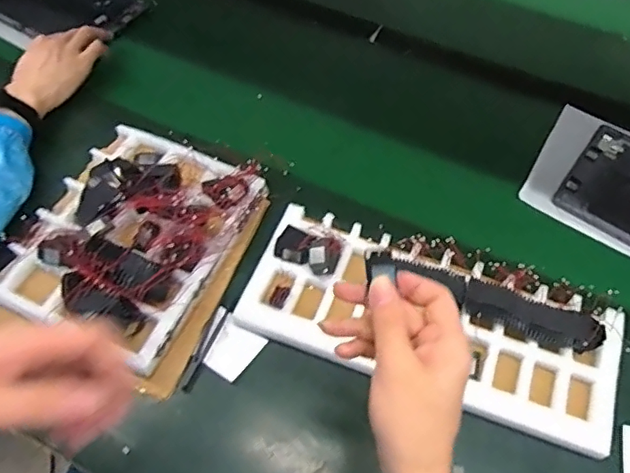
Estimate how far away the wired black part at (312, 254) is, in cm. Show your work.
Edges: (278, 236), (338, 262)
Real size ≈ 7.1 cm
Size in the image = sqrt((338 - 278)^2 + (262 - 236)^2) = 65 px
Focal length ≈ 520 px
Distance from the camera = focal length * real size / size in the image = 520 * 7.1 / 65 = 56.8 cm
